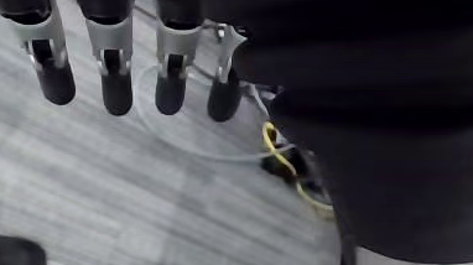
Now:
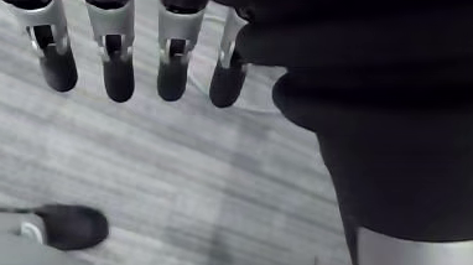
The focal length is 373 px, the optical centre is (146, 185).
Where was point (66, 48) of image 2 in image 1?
moved
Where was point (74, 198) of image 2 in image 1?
[13, 229]
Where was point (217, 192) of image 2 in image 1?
[161, 232]
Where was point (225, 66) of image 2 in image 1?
moved
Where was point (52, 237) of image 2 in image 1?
out of view
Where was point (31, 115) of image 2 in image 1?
out of view
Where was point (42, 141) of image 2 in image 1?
out of view
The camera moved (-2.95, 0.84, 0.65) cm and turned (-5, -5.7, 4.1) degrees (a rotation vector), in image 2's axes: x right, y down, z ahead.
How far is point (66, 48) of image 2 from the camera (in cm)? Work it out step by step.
Match in image 1: it moved, so can't triangulate
Depth by eye ~ 14.4 cm
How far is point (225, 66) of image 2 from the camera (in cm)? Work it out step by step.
Match in image 1: it moved, so can't triangulate
Depth by eye ~ 15.7 cm
